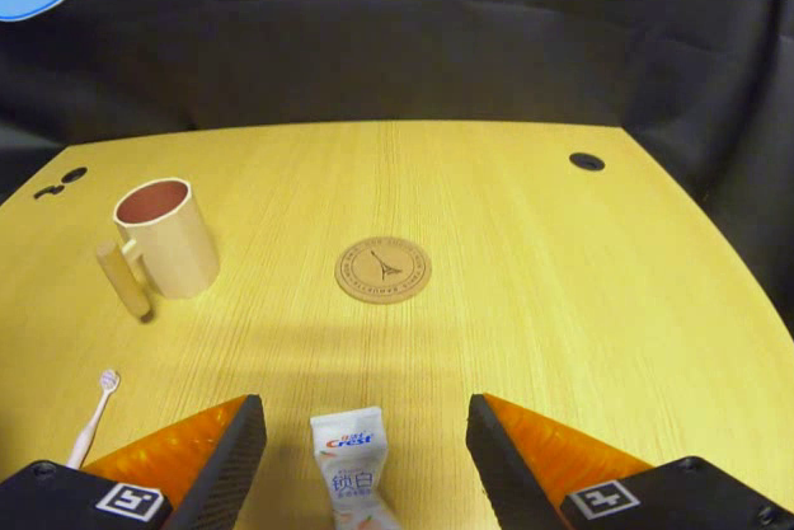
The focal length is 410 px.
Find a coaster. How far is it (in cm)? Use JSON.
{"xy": [381, 271], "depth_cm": 39.1}
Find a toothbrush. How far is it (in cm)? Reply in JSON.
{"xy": [95, 413], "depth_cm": 25.1}
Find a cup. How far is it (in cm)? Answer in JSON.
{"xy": [165, 239], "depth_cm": 32.7}
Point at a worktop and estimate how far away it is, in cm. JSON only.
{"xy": [564, 328], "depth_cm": 31.2}
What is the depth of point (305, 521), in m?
0.196
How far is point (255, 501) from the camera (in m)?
0.208
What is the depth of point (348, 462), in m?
0.192
